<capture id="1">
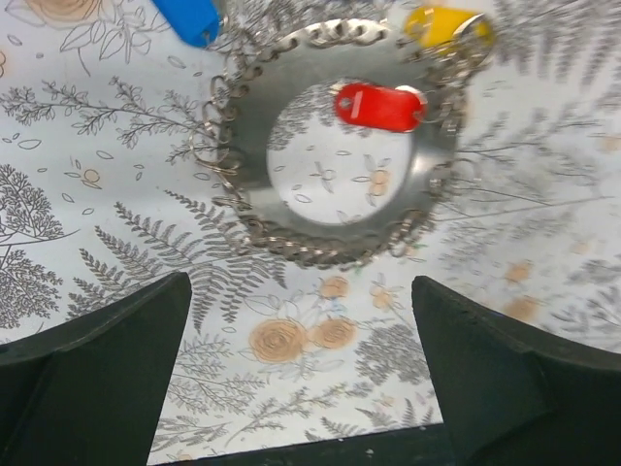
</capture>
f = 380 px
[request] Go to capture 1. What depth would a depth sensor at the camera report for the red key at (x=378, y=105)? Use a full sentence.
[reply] The estimated depth of the red key at (x=378, y=105) from the camera is 207 mm.
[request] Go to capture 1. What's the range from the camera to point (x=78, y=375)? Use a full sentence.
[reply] The camera sees point (x=78, y=375) at a depth of 77 mm.
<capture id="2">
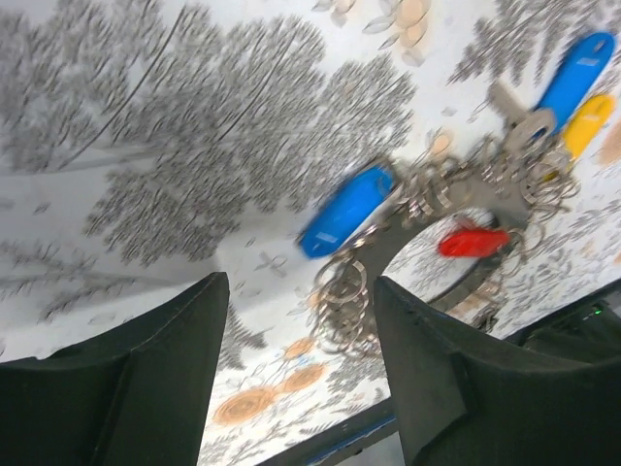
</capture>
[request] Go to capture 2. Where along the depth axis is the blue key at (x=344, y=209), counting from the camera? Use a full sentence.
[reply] Measured from the camera, the blue key at (x=344, y=209) is 155 mm away.
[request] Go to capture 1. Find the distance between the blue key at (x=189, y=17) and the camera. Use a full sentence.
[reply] The distance from the camera to the blue key at (x=189, y=17) is 177 mm.
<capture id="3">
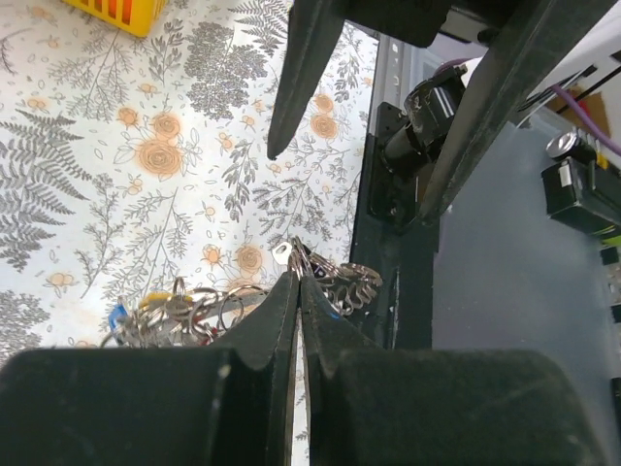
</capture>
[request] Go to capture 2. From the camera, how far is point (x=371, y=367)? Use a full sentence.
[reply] The distance between the camera and point (x=371, y=367) comes out to 289 mm.
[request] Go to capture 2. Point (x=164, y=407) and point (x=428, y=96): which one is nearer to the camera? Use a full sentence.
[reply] Comparing point (x=164, y=407) with point (x=428, y=96), the nearer to the camera is point (x=164, y=407).
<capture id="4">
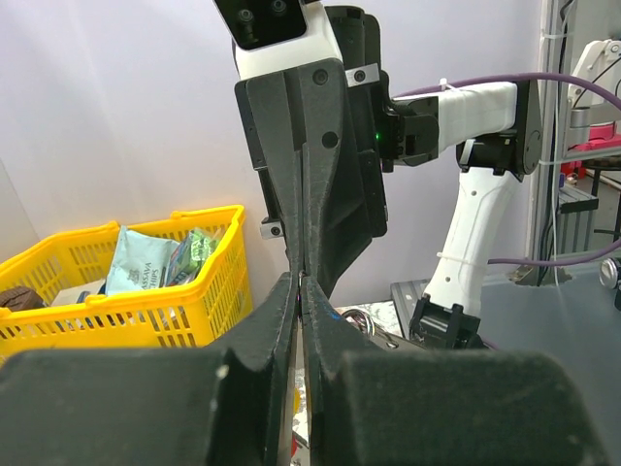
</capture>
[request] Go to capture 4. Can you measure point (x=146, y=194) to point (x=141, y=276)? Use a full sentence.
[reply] The distance from point (x=146, y=194) to point (x=141, y=276) is 167 mm.
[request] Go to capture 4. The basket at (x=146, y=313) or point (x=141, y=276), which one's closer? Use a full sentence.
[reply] Between point (x=141, y=276) and the basket at (x=146, y=313), the one more in the foreground is the basket at (x=146, y=313).
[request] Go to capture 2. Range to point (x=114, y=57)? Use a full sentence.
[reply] The camera is separated from point (x=114, y=57) by 93 mm.
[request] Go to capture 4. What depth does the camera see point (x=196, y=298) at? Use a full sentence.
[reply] Seen from the camera, point (x=196, y=298) lies at a depth of 503 mm.
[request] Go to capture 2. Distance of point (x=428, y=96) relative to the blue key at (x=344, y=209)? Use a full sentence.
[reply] The estimated distance from point (x=428, y=96) to the blue key at (x=344, y=209) is 53 mm.
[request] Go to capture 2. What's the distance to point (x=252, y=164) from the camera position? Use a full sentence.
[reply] In camera coordinates, point (x=252, y=164) has a depth of 129 mm.
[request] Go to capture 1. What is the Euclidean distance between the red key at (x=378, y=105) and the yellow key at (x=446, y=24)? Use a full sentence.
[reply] The vector from the red key at (x=378, y=105) to the yellow key at (x=446, y=24) has a length of 53 mm.
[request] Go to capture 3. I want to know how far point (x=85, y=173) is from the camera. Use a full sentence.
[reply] The camera is separated from point (x=85, y=173) by 360 mm.
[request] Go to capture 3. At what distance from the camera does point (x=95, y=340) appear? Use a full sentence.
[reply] The range from the camera to point (x=95, y=340) is 314 mm.
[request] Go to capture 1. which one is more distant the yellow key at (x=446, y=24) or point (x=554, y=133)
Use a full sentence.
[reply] Of the yellow key at (x=446, y=24) and point (x=554, y=133), the one with the larger depth is point (x=554, y=133).
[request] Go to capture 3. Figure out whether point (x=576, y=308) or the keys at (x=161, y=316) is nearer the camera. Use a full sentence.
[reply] Between point (x=576, y=308) and the keys at (x=161, y=316), the nearer to the camera turns out to be the keys at (x=161, y=316).
